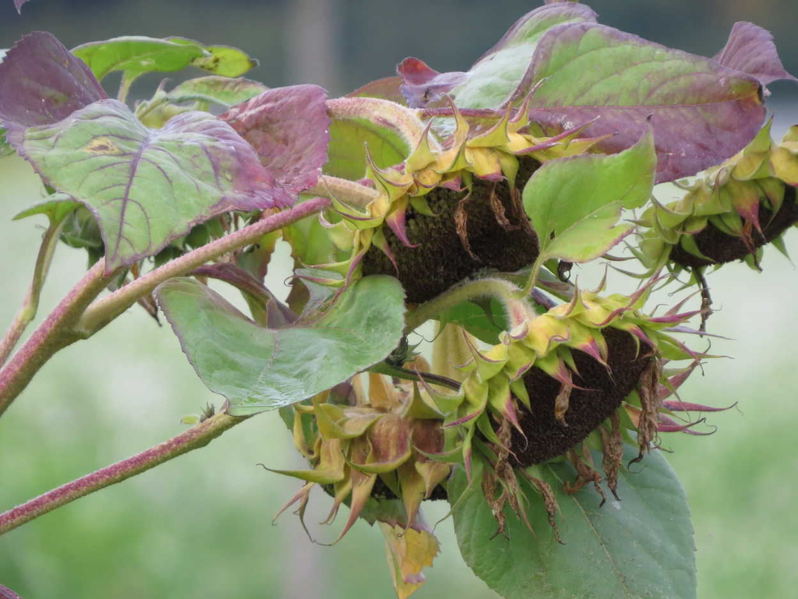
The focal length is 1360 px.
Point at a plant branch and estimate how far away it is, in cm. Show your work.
Position in the image: (190, 263)
Edge pixels: (78, 324), (327, 199)
Size in pixels = √((327 − 78)² + (324 − 199)²) = 279 px
True size ≈ 8.7 cm
Distance = focal length × true size / size in pixels = 1360 × 8.7 / 279 = 42.4 cm
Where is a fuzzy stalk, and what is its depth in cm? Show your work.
Position in the image: (468, 295)
Edge pixels: (406, 314), (529, 291)
Size in pixels = √((529 − 406)² + (314 − 291)²) = 125 px
True size ≈ 3.8 cm
Distance = focal length × true size / size in pixels = 1360 × 3.8 / 125 = 41.3 cm
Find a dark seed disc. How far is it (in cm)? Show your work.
Position in the image: (447, 243)
Edge pixels: (364, 274), (538, 166)
Size in pixels = √((538 − 364)² + (274 − 166)²) = 205 px
True size ≈ 6.1 cm
Distance = focal length × true size / size in pixels = 1360 × 6.1 / 205 = 40.5 cm
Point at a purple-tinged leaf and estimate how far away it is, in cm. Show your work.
Position in the image: (148, 174)
Edge pixels: (10, 141), (289, 194)
Size in pixels = √((289 − 10)² + (194 − 141)²) = 284 px
True size ≈ 7.8 cm
Distance = focal length × true size / size in pixels = 1360 × 7.8 / 284 = 37.4 cm
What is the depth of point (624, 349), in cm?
38.8
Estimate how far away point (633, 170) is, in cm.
38.0
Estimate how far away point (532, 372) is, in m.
0.386
